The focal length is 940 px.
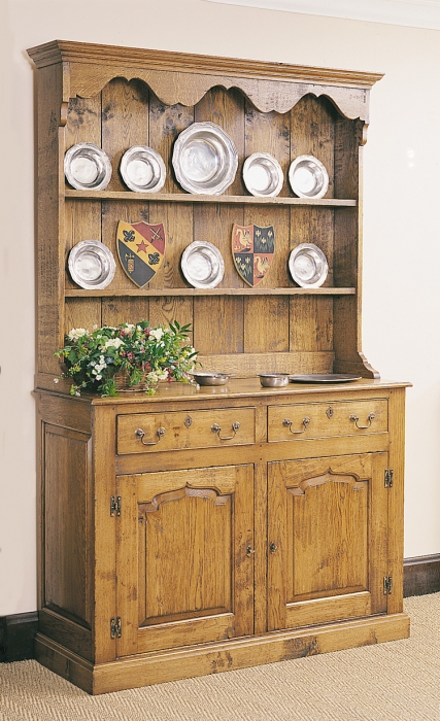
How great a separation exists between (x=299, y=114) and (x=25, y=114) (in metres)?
1.22

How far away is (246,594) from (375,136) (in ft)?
7.00

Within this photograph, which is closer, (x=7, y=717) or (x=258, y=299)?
(x=7, y=717)

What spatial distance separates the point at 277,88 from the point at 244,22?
39cm

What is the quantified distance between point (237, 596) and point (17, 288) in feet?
4.80

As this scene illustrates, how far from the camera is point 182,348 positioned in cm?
365

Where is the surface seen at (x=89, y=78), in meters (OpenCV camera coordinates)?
(-0.48, -1.04, 3.48)

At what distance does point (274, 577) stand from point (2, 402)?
1.26 metres

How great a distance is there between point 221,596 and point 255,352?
1.09 metres

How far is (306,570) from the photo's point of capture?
3.72 meters

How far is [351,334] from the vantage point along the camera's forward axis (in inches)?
164

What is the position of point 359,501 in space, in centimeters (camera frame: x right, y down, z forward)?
(56, 57, 382)

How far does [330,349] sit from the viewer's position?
4.28 metres

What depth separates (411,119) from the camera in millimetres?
4383

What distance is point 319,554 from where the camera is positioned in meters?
3.74

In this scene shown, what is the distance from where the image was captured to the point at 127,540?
133 inches

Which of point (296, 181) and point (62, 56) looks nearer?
point (62, 56)

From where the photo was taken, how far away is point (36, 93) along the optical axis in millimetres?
3639

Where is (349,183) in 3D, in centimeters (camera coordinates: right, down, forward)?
(57, -77, 412)

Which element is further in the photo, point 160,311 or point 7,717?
point 160,311

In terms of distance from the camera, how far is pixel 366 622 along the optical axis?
384 centimetres
